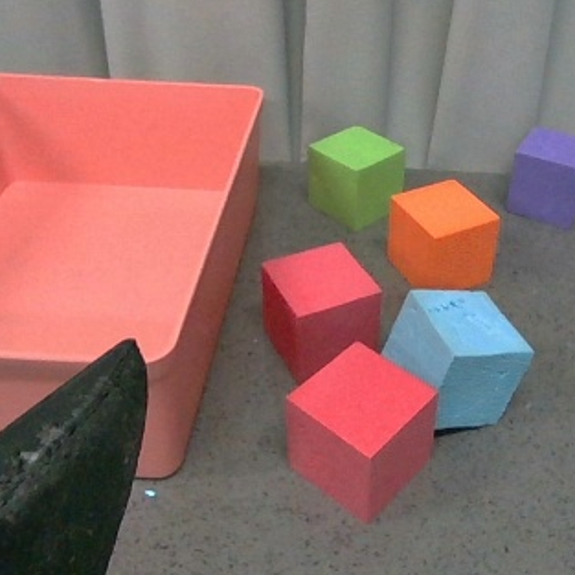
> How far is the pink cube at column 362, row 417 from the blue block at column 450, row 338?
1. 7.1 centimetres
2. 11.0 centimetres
1
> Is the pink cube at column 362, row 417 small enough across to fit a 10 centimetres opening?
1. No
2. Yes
2
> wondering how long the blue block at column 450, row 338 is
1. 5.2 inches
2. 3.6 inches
2
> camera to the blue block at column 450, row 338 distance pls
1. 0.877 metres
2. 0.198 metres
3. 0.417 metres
3
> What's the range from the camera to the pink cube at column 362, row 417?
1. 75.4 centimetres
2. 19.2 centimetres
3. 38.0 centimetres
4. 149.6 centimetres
3
